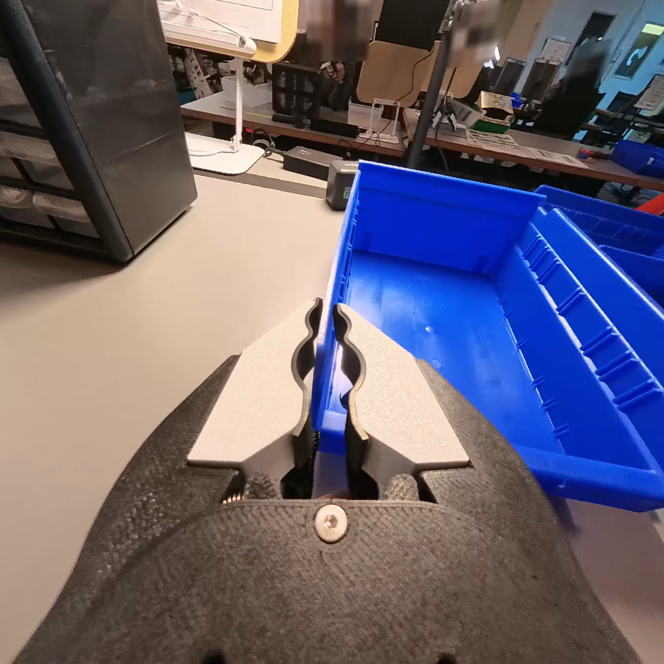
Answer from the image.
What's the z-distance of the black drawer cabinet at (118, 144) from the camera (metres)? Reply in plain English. Close to 0.245 metres.
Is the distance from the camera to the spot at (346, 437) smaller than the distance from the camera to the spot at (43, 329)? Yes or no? yes
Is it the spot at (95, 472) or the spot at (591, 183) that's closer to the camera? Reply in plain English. That would be the spot at (95, 472).
